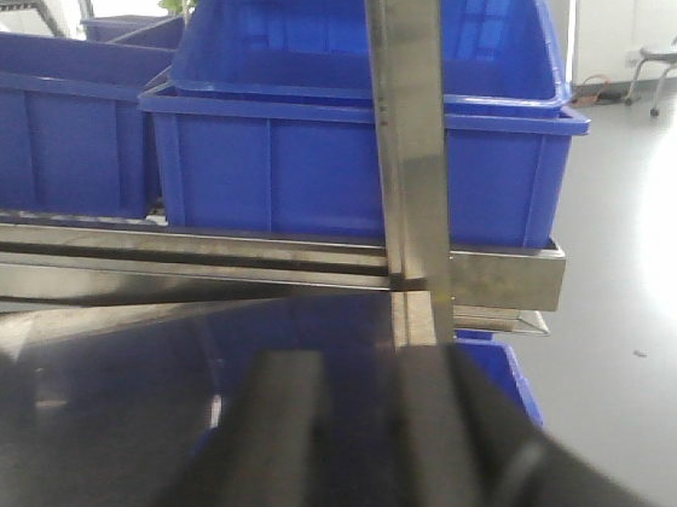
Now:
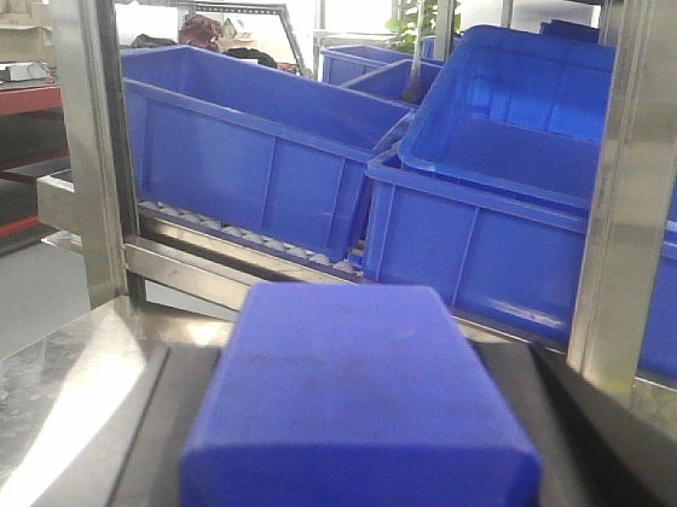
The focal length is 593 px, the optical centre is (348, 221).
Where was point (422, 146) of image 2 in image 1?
[198, 71]
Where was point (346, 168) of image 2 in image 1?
[119, 113]
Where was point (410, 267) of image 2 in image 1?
[216, 202]
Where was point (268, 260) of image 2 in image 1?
[51, 232]
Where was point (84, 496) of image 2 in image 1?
out of view
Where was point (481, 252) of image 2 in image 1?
[284, 168]
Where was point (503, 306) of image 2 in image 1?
[319, 217]
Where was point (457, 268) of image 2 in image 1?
[264, 191]
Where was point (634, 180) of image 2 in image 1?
[406, 51]
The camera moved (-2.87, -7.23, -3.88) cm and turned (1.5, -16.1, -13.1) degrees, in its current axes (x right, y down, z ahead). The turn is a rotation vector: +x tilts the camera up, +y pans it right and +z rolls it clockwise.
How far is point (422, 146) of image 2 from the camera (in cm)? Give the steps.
Same point in image 1: (198, 71)
Lens distortion: small
With the camera's turn undone = (198, 71) rotated by (-1.5, 16.1, 13.1) degrees = (401, 80)
Shift in y = 80 - 146 = -66 px
Pixels from centre = 80 - 221 = -141 px
Depth = (focal length × move down - pixels from centre × move ahead) / shift = (593 × (-7.23) - (-141) × (-3.88)) / (-66) = (-4287.39 - 547.08) / (-66) = -4834.47 / (-66) = 73.2 cm
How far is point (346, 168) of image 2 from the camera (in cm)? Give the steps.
Same point in image 1: (119, 113)
Lens distortion: small
With the camera's turn undone = (119, 113) rotated by (-1.5, 16.1, 13.1) degrees = (321, 107)
Shift in y = 107 - 168 = -61 px
Pixels from centre = 107 - 221 = -114 px
Depth = (focal length × move down - pixels from centre × move ahead) / shift = (593 × (-7.23) - (-114) × (-3.88)) / (-61) = (-4287.39 - 442.32) / (-61) = -4729.71 / (-61) = 77.5 cm
